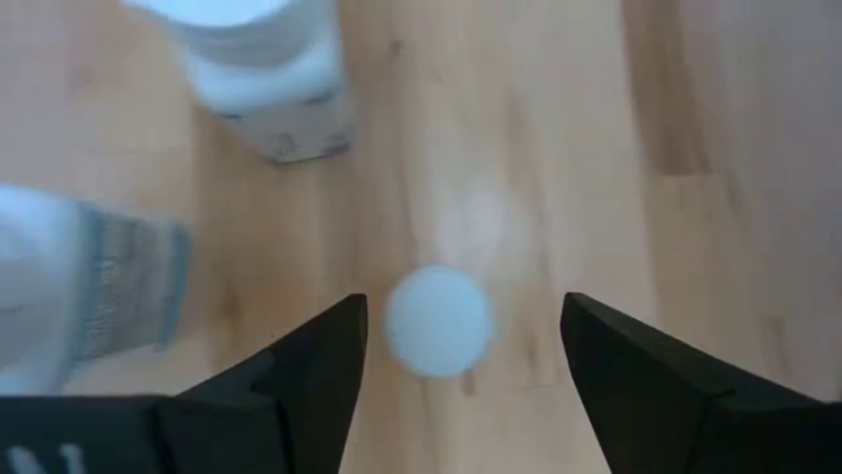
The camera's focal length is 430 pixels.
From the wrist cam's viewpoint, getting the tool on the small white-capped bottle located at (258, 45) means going up.
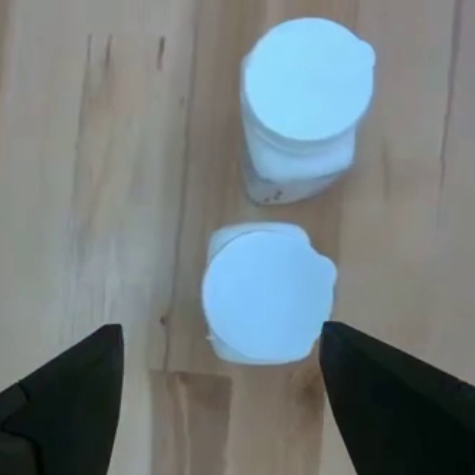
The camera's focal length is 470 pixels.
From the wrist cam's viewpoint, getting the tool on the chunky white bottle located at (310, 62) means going up.
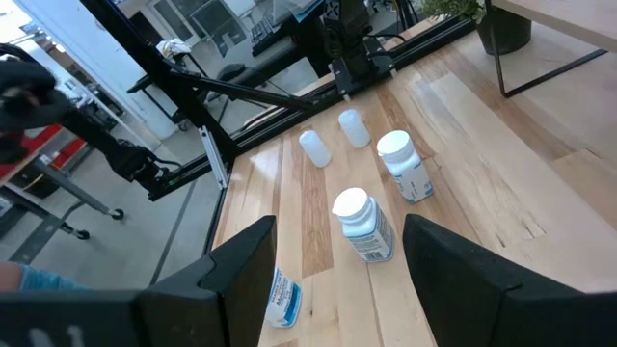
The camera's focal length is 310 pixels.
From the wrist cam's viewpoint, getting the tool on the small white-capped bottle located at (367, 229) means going down.
